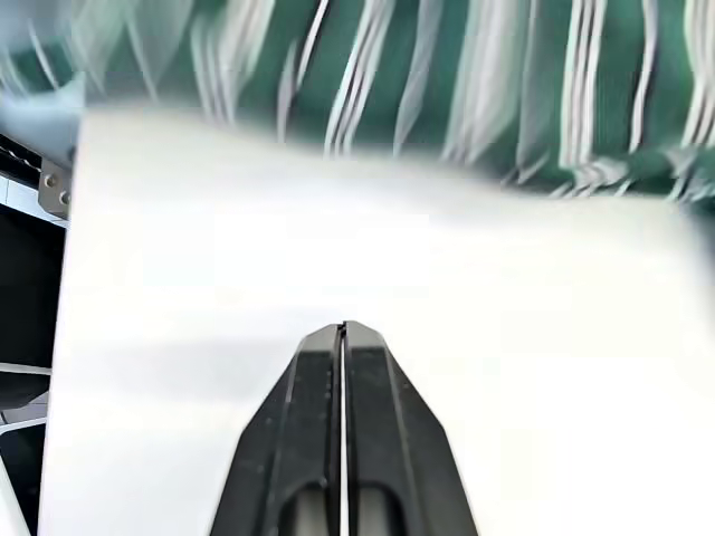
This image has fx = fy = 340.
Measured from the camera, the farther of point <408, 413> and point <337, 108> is point <337, 108>.
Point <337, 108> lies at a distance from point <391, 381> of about 6.0 inches.
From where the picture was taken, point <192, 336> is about 6.6 inches away.
